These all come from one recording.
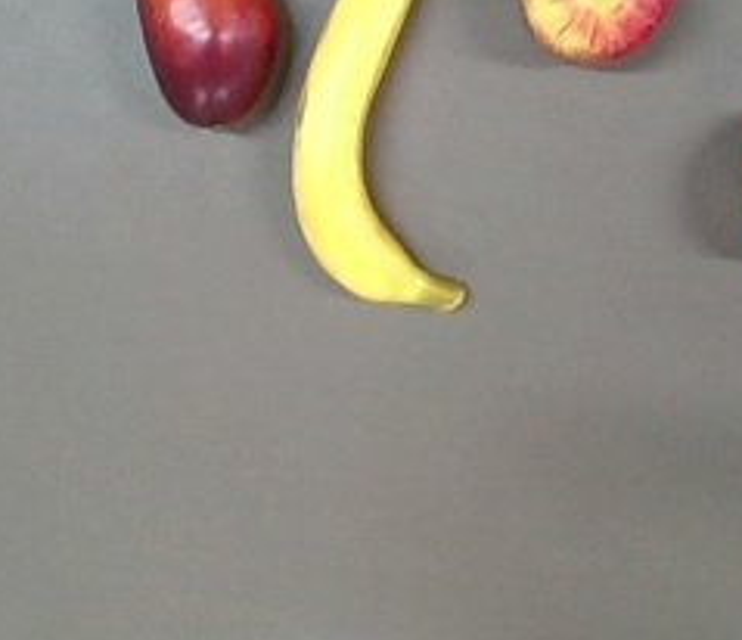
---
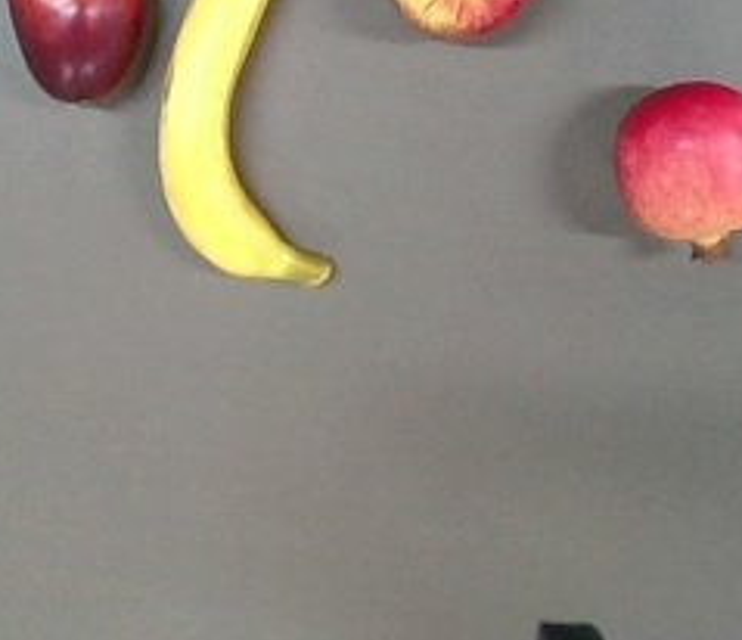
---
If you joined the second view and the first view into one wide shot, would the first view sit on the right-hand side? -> no
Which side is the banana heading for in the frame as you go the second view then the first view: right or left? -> right
